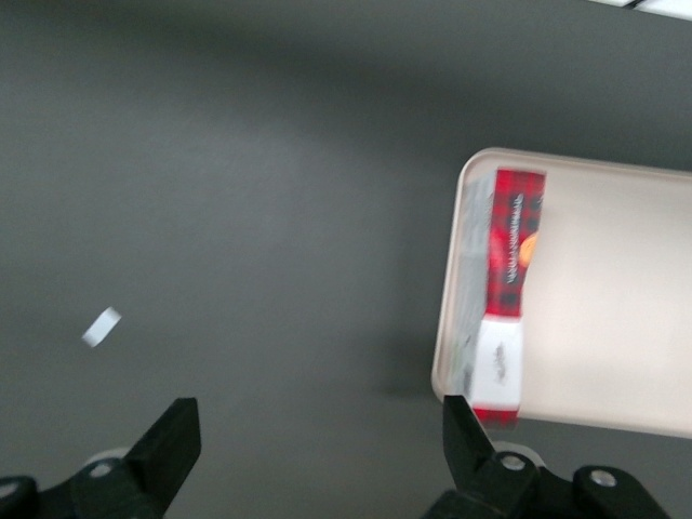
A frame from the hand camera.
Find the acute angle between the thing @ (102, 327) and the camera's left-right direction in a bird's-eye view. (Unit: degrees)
48
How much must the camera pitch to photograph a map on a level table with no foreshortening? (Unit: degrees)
2
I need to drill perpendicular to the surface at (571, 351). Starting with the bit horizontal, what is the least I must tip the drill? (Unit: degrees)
90
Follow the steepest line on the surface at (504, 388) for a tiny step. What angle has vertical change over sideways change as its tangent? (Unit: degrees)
3
